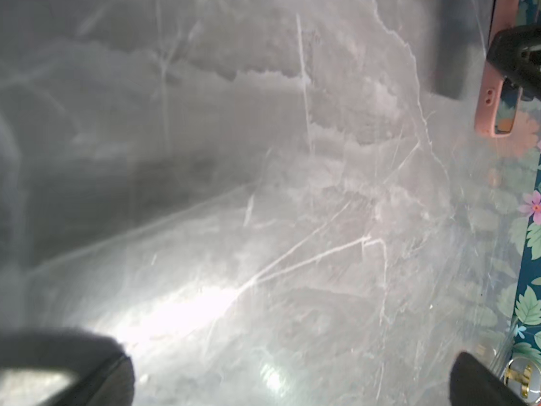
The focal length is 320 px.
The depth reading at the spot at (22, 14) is 7.2 centimetres.
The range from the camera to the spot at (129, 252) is 9.7 centimetres.
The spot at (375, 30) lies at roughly 15.4 centimetres from the camera.
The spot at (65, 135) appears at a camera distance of 8.1 centimetres.
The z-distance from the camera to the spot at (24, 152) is 7.7 centimetres.
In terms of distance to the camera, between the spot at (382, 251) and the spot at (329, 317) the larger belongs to the spot at (382, 251).
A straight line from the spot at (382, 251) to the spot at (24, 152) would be 18.2 centimetres long.
